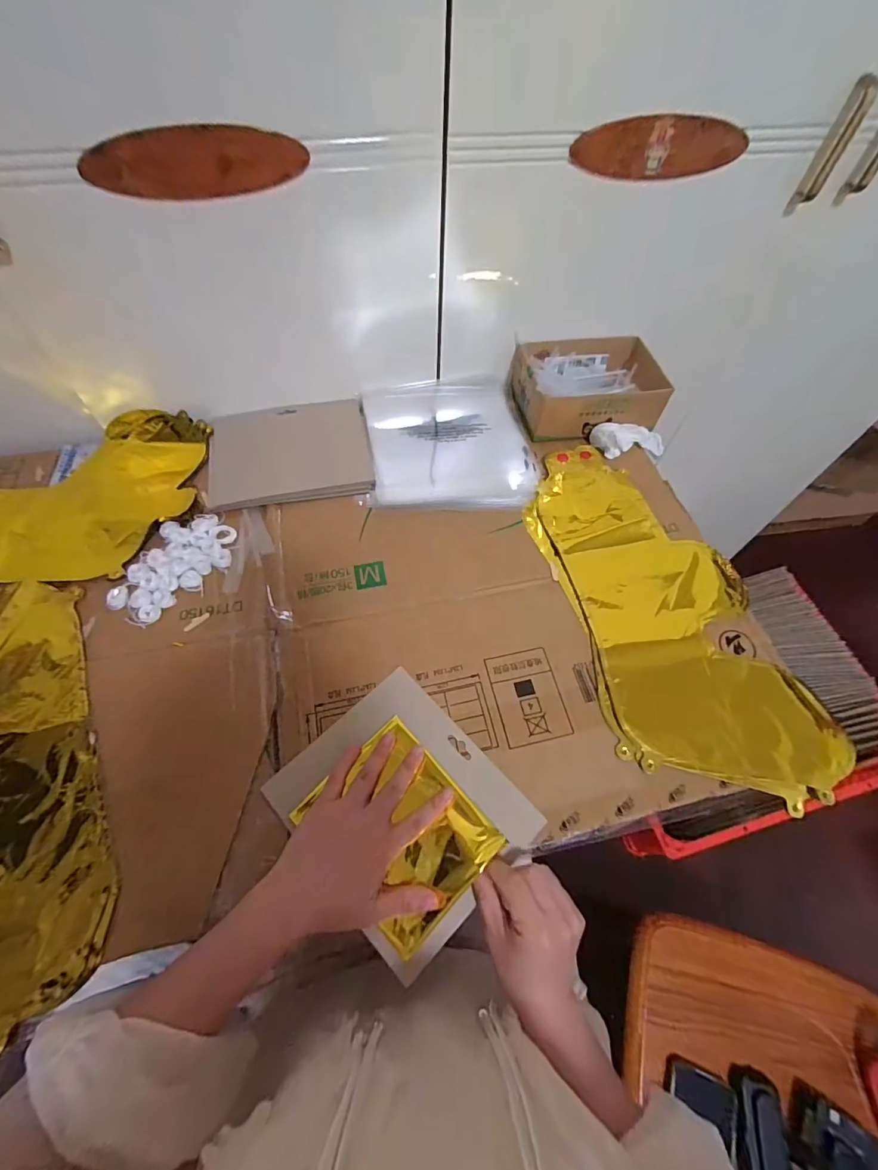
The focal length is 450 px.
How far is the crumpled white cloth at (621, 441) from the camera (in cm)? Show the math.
Endpoints: (589, 441), (662, 442)
True size ≈ 10.1 cm
Size in pixels = √((662 − 589)² + (442 − 441)²) = 73 px
Distance = focal length × true size / size in pixels = 450 × 10.1 / 73 = 62.3 cm
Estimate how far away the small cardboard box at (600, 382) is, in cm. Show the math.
Endpoints: (509, 392), (670, 382)
True size ≈ 22.7 cm
Size in pixels = √((670 − 509)² + (392 − 382)²) = 161 px
Distance = focal length × true size / size in pixels = 450 × 22.7 / 161 = 63.4 cm
